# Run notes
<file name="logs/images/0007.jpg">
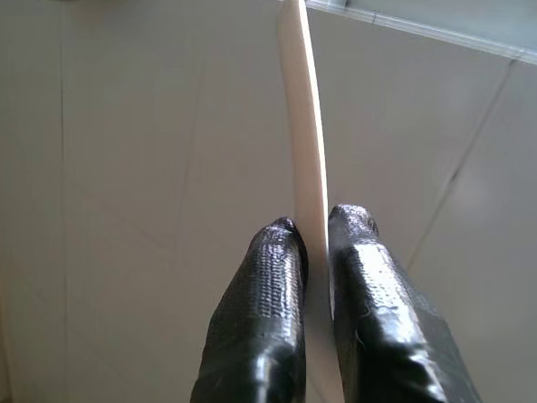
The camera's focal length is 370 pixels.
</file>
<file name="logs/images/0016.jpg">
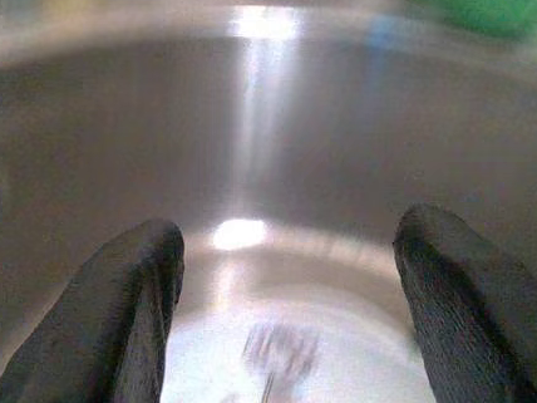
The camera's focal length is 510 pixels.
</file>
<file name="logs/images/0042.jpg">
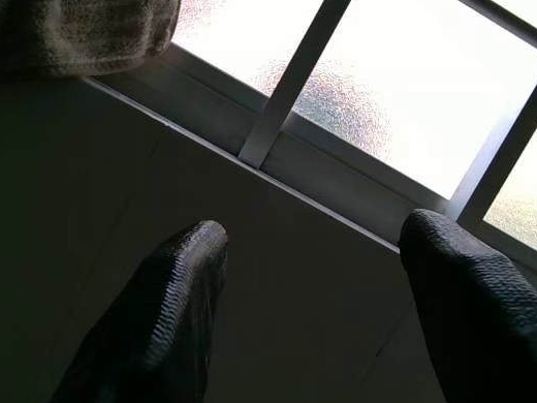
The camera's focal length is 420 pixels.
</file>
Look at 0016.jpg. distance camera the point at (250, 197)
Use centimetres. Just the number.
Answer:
32.4
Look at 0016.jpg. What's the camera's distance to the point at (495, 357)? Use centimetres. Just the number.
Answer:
6.5
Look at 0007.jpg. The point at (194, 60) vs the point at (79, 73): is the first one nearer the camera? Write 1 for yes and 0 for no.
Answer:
1
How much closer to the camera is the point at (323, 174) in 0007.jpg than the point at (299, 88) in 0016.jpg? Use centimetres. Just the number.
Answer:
21.4
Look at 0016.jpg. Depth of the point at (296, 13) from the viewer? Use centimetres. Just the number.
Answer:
31.1
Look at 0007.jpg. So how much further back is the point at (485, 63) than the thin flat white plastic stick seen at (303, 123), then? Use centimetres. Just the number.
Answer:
9.3
